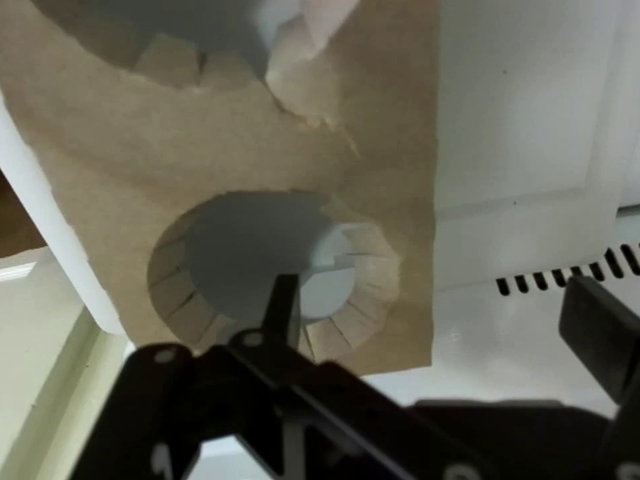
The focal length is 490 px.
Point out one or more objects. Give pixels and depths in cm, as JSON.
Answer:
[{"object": "cardboard box", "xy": [234, 147], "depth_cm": 13.2}]

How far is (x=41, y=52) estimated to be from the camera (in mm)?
116

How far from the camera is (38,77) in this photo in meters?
0.119

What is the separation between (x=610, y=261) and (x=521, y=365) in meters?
0.088

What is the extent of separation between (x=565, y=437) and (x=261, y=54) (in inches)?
6.34

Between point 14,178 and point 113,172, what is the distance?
0.118 metres

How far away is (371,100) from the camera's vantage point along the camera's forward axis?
0.126 m

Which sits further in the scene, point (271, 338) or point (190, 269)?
point (190, 269)

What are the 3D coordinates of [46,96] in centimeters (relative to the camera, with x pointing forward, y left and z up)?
(12.2, 6.7, 3.5)

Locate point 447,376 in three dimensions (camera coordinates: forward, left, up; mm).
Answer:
(255, -67, -72)

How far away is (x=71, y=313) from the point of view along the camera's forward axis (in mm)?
442

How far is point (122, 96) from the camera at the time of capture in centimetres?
12.3

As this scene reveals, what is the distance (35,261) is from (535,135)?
19.83 inches

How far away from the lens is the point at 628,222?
11.32 inches

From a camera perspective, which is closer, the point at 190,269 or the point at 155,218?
the point at 155,218

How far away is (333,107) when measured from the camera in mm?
127

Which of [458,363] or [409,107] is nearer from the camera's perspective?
[409,107]

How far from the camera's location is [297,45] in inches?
4.79
